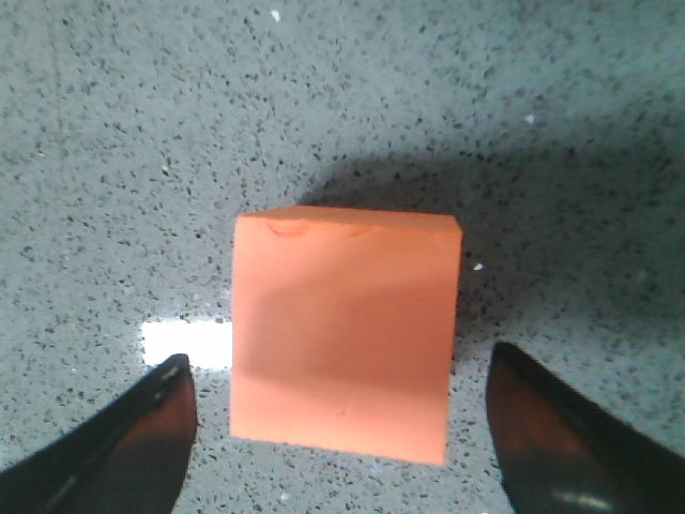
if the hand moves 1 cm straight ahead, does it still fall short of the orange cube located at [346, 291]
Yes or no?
Yes.
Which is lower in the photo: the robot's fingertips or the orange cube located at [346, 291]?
The robot's fingertips.
